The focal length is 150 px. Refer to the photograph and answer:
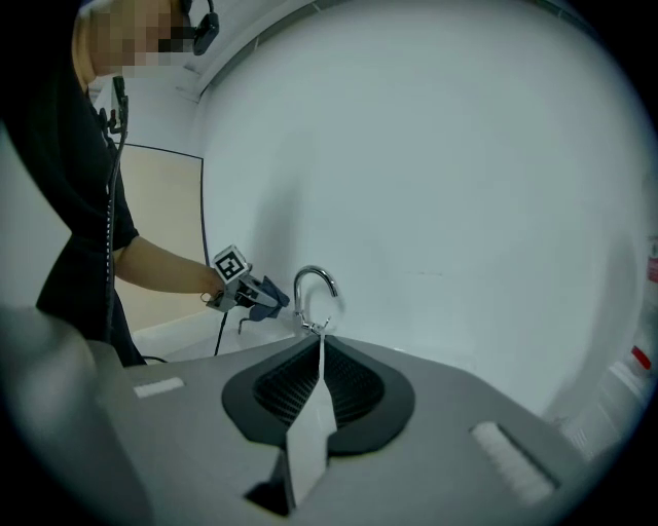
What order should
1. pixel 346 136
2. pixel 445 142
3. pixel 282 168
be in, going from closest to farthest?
pixel 445 142 → pixel 346 136 → pixel 282 168

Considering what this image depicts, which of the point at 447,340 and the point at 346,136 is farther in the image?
the point at 346,136

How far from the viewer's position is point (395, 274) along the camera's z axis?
0.384 meters

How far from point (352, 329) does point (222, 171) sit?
1.079m

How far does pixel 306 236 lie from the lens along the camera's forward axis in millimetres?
510

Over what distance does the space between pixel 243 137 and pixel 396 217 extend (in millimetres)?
896

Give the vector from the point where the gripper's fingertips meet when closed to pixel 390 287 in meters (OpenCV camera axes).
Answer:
(0.180, 0.019, 0.285)

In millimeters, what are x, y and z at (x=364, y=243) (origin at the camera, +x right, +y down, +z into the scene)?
(108, -45, 419)

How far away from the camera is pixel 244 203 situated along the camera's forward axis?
0.666 meters

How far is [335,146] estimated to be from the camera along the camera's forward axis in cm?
43.3

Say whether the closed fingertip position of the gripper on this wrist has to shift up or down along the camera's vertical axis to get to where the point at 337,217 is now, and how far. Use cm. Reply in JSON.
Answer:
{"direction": "up", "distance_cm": 18.2}

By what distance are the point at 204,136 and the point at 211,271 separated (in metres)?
1.474

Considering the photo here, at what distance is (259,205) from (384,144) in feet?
1.715

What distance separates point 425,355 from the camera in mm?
344

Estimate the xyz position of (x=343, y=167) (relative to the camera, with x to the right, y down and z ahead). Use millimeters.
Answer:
(56, -281, 428)

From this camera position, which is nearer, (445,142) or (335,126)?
(445,142)

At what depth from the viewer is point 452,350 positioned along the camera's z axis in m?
0.309

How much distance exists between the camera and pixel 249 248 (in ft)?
2.208

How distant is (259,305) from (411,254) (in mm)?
416

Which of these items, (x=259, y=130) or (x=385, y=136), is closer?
(x=385, y=136)

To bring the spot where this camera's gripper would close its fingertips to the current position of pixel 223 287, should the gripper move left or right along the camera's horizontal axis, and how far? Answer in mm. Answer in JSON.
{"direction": "left", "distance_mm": 246}

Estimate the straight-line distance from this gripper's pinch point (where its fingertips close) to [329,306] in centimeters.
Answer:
39.2

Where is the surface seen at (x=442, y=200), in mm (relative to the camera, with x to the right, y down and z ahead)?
(287, -146, 313)

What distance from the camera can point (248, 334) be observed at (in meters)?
0.552

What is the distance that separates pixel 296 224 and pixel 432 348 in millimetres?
569

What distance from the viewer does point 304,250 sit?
520mm

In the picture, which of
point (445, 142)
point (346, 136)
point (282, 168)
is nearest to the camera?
point (445, 142)
